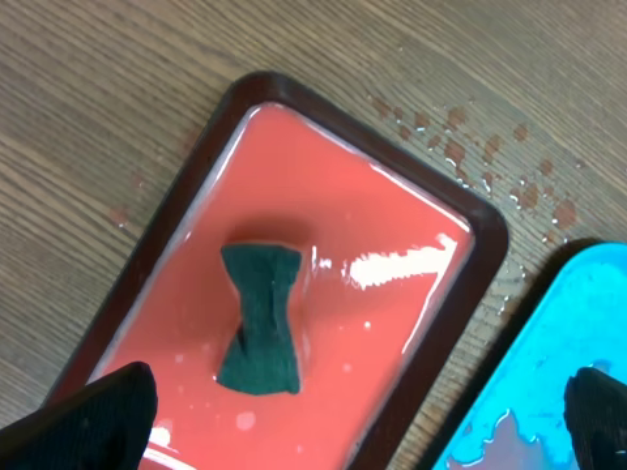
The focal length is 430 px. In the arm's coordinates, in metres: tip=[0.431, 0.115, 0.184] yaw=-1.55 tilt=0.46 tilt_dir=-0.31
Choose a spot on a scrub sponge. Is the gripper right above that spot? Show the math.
Scrub sponge: at (257, 372)
Going straight down, the gripper lands at: (316, 281)
Error right in the picture ≈ -0.035 m
Error up in the picture ≈ -0.049 m
Picture right, in the arm's axes = (cos(yaw), sin(yaw)) = (cos(-1.55), sin(-1.55)) = (0.021, -1.000)
Picture up, in the arm's axes = (-sin(yaw), cos(yaw)) = (1.000, 0.021)
Move = error right · picture right + error up · picture up = -0.035 · (0.021, -1.000) + (-0.049) · (1.000, 0.021) = (-0.050, 0.034) m
New position = tip + move = (0.431, 0.115) + (-0.050, 0.034) = (0.381, 0.149) m
Length of the move = √((-0.050)² + 0.034²) = 0.060 m
Lined up (within 0.02 m)? 0.060 ≥ 0.02, so no
